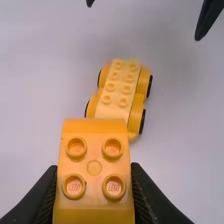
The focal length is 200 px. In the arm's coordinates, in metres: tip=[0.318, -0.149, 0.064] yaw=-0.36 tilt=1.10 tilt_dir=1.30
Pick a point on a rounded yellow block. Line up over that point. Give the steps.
Rounded yellow block: at (94, 168)
Spot straight below the gripper: (94, 175)
Error right in the image ≈ 0.001 m
Error up in the image ≈ -0.001 m
Image right, in the arm's axes = (cos(yaw), sin(yaw)) = (cos(-0.36), sin(-0.36)) = (0.936, -0.352)
Image up, in the arm's axes = (-sin(yaw), cos(yaw)) = (0.352, 0.936)
Move = error right · image right + error up · image up = 0.001 · (0.936, -0.352) + (-0.001) · (0.352, 0.936) = (0.001, -0.001) m
Target = tip + move = (0.318, -0.149) + (0.001, -0.001) = (0.319, -0.150) m
Distance to move = √(0.001² + (-0.001)²) = 0.001 m
Lined up already (within 0.02 m)? 0.001 < 0.02, so yes
